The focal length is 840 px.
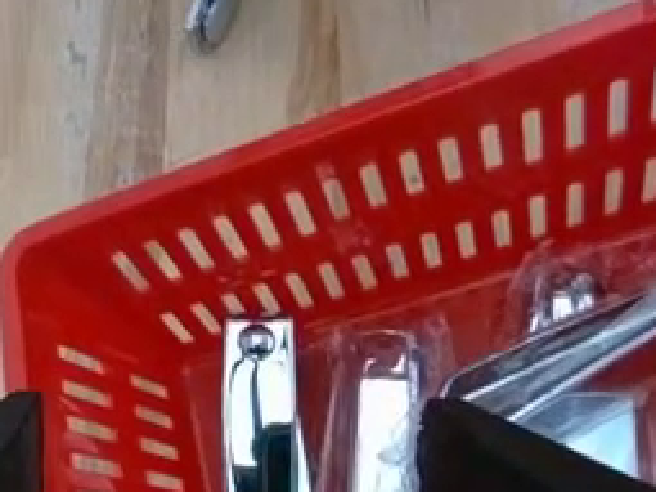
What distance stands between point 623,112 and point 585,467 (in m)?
0.09

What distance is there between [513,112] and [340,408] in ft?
0.22

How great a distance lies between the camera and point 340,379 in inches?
7.02

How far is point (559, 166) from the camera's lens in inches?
6.45

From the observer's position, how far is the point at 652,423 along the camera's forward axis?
6.61 inches

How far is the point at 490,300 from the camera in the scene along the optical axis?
18.5 centimetres

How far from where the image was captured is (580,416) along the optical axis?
0.15m

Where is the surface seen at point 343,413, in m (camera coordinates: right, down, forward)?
(0.003, 0.034, 0.174)

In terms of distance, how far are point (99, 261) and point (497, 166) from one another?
75 millimetres

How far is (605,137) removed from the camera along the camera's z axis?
160 mm

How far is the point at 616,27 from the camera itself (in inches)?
5.59

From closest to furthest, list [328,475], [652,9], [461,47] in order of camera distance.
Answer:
[652,9]
[328,475]
[461,47]

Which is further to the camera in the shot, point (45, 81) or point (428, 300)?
point (45, 81)

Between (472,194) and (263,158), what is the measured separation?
4.2 centimetres

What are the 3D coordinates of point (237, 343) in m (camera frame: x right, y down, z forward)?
(-0.018, 0.020, 0.168)

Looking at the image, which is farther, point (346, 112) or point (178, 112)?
point (178, 112)

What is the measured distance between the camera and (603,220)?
0.18 m

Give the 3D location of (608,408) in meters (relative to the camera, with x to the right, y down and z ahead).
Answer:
(0.046, 0.027, 0.152)

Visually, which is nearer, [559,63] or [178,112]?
[559,63]

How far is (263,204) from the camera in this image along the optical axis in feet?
0.51

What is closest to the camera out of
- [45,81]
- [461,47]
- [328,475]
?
[328,475]

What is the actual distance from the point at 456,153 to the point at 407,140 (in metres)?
0.01
